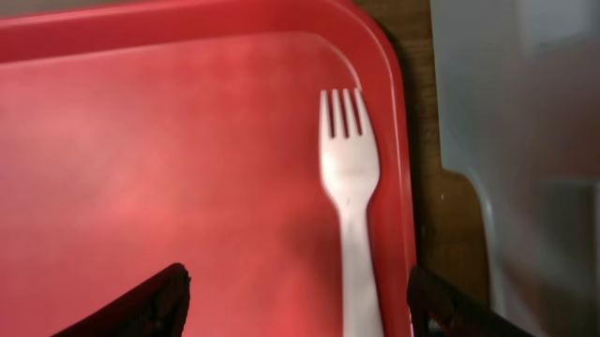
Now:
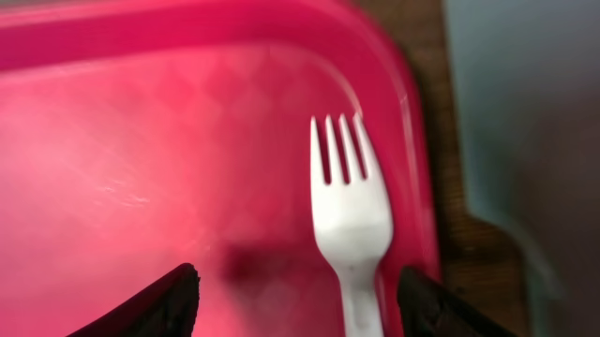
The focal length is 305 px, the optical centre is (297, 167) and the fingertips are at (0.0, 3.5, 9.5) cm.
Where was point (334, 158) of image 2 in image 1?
[338, 120]
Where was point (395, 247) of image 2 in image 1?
[382, 189]
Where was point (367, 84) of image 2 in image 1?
[365, 65]
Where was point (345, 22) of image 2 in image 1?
[349, 17]
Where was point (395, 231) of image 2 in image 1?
[381, 173]
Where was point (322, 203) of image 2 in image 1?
[328, 152]
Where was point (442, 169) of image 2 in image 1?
[422, 134]
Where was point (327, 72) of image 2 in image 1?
[336, 54]
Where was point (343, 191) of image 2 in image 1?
[344, 142]
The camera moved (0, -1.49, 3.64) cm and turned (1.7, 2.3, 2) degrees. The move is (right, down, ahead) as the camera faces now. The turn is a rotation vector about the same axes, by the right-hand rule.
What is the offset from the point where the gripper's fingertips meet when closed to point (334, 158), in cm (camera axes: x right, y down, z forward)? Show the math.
In image 1: (338, 120)
Lens distortion: small
Corrected for the turn = (338, 120) rotated by (-1.7, -2.3, -2) degrees = (324, 128)
Parallax in y = 128 − 158 = -30 px
Pixels from centre = 128 − 167 = -39 px
Depth = (focal length × move down − pixels from centre × move ahead) / parallax = (305 × (-1.49) − (-39) × 3.64) / (-30) = (-454.45 − (-141.96)) / (-30) = -312.49 / (-30) = 10.4 cm
Right of the camera = (x − centre x) × depth / focal length = (334 − 297) × 10.4 / 305 = 1.3 cm
Down from the camera = (y − centre y) × depth / focal length = (158 − 167) × 10.4 / 305 = -0.3 cm
From the fingertips = (right, down, depth) − fingertips = (1.3, -0.3, 10.4) − (0.0, 3.5, 9.5) = (1.3, -3.8, 0.9) cm
Between the fingers? no
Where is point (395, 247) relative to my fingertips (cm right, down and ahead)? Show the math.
In image 1: (382, 189)
Lens distortion: small
Corrected for the turn = (382, 189) rotated by (-1.7, -2.3, -2) degrees = (370, 195)
Parallax in y = 195 − 247 = -52 px
Pixels from centre = 195 − 167 = 28 px
Depth = (focal length × move down − pixels from centre × move ahead) / parallax = (305 × (-1.49) − 28 × 3.64) / (-52) = (-454.45 − 101.92) / (-52) = -556.37 / (-52) = 10.7 cm
Right of the camera = (x − centre x) × depth / focal length = (395 − 297) × 10.7 / 305 = 3.4 cm
Down from the camera = (y − centre y) × depth / focal length = (247 − 167) × 10.7 / 305 = 2.8 cm
From the fingertips = (right, down, depth) − fingertips = (3.4, 2.8, 10.7) − (0.0, 3.5, 9.5) = (3.4, -0.7, 1.2) cm
Between the fingers? maybe
